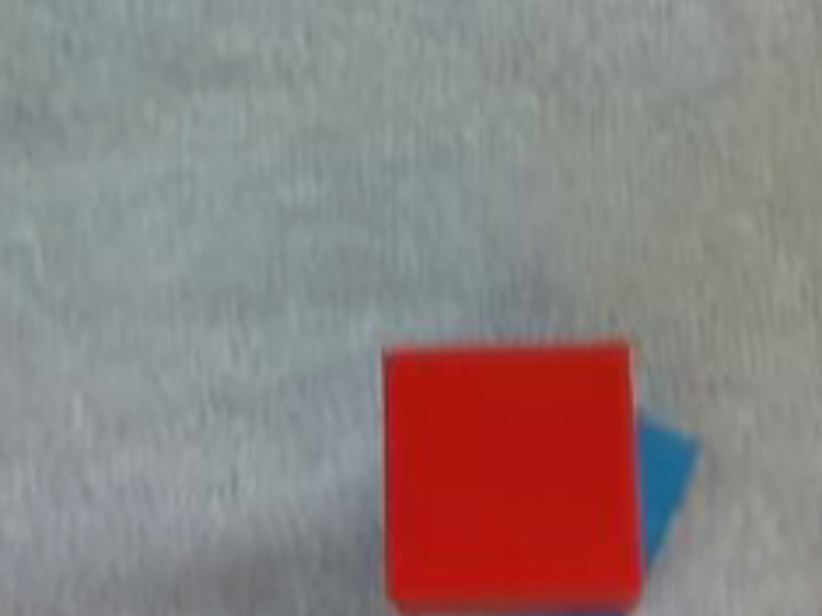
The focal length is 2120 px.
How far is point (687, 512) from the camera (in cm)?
39.2
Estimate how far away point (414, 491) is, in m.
0.324
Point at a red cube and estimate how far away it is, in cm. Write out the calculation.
Pixel: (512, 460)
Edges: (509, 346), (515, 609)
Span in the image = √((515 − 509)² + (609 − 346)²) = 263 px
Physical span ≈ 3.9 cm
Distance = focal length × physical span / span in the image = 2120 × 3.9 / 263 = 31.4 cm
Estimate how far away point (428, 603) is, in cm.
32.1
